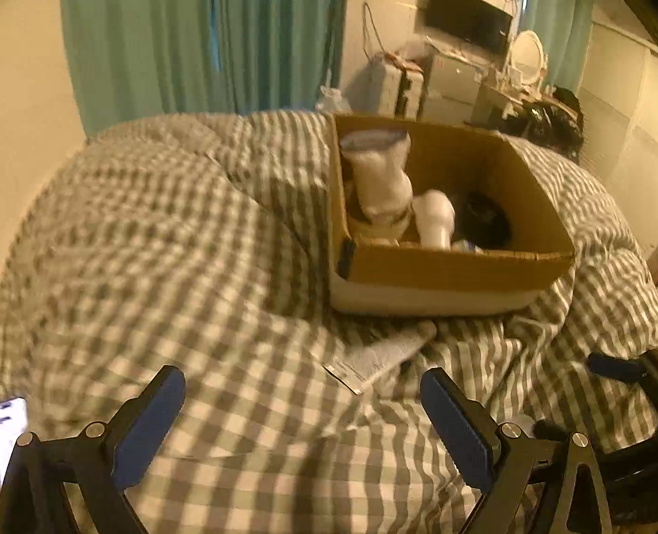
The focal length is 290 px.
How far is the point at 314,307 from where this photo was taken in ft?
0.800

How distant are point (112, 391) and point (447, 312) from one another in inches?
10.08

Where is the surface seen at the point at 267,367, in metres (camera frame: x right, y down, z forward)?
(-0.037, 0.060, 0.165)

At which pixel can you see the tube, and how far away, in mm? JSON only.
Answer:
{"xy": [384, 355], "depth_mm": 217}

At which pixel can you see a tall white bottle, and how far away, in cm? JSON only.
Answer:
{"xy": [379, 177], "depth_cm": 25.6}

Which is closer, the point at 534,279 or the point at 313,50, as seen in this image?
the point at 534,279

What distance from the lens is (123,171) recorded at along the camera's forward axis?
0.256 meters

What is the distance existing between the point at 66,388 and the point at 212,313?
10.5 centimetres

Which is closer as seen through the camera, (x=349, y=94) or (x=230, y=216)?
(x=230, y=216)

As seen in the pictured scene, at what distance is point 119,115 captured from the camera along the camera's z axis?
75.0 cm

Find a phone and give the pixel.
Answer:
(8, 427)

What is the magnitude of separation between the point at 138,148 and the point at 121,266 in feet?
0.779

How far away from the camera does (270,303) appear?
21.2 centimetres

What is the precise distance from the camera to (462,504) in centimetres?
13.9

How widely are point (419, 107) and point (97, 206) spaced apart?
6.154ft

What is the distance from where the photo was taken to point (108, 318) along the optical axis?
0.138m

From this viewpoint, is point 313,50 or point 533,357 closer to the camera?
point 533,357

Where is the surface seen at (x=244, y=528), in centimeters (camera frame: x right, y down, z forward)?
(-3.2, 10.9, 8.0)

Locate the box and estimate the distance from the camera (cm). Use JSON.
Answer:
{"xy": [445, 271], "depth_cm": 19.2}

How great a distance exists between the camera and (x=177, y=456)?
0.092 meters

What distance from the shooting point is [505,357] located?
22.4cm

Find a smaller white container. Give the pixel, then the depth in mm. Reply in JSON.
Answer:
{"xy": [436, 220], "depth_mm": 292}

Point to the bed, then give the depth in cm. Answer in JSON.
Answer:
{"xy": [172, 257], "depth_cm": 19.7}
